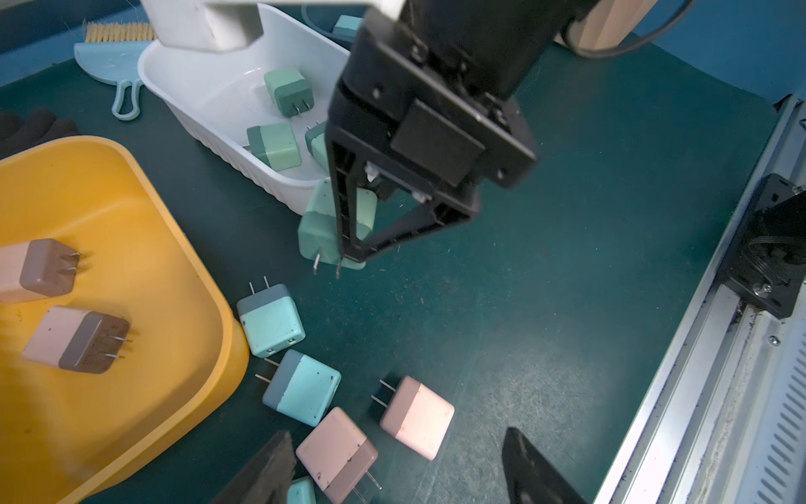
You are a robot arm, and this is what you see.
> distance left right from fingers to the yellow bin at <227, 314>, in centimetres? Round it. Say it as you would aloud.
left eleven centimetres
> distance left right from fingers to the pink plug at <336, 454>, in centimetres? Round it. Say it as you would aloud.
left four centimetres
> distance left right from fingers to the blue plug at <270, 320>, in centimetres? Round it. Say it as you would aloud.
left ten centimetres
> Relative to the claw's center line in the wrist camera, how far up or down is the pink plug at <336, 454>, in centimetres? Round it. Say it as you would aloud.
down eleven centimetres
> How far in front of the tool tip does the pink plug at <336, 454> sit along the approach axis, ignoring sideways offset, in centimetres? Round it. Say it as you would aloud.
six centimetres
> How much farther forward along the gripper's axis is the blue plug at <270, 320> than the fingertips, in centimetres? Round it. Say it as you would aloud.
twelve centimetres
